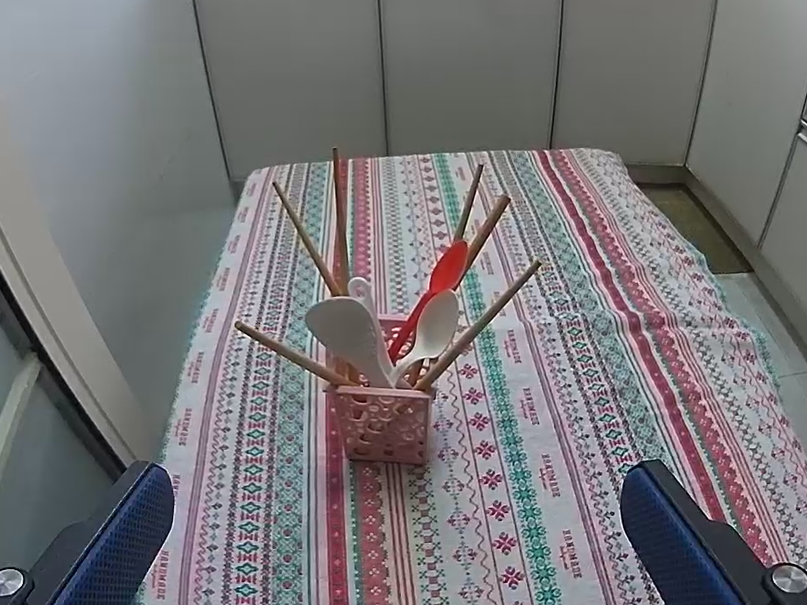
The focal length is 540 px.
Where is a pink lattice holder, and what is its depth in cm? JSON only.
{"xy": [384, 425], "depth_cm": 39.8}
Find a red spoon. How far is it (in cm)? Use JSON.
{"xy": [448, 268], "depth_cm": 37.0}
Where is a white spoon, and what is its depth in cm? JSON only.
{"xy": [340, 323], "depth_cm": 36.9}
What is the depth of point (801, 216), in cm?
85.4
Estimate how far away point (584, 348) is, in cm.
51.9
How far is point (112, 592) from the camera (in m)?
0.079
